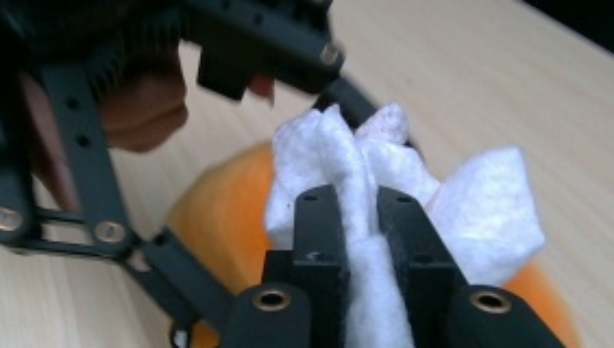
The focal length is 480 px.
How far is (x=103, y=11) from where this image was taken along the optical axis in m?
0.12

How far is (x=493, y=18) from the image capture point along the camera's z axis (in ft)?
1.73

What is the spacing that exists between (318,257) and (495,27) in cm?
50.9

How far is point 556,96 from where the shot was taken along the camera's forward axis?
0.42m

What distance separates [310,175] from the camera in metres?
0.12

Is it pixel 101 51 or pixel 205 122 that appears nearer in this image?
pixel 101 51

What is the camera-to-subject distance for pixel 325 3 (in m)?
0.15

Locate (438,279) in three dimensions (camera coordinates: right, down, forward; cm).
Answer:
(2.1, 1.7, 7.5)

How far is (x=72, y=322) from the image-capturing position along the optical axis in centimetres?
20.8

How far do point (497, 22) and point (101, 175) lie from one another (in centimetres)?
50.8

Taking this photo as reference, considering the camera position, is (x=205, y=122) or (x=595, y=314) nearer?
(x=595, y=314)

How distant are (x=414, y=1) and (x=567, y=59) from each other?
0.559 ft

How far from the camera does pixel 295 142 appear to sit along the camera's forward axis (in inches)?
5.26

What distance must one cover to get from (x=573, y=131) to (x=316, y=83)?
12.44 inches

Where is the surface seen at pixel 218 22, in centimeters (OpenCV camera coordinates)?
(-2.5, -4.3, 13.7)

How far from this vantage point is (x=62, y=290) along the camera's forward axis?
21.9cm

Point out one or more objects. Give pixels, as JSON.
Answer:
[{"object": "crumpled white wipe", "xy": [484, 207]}]

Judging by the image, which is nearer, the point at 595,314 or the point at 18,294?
the point at 18,294
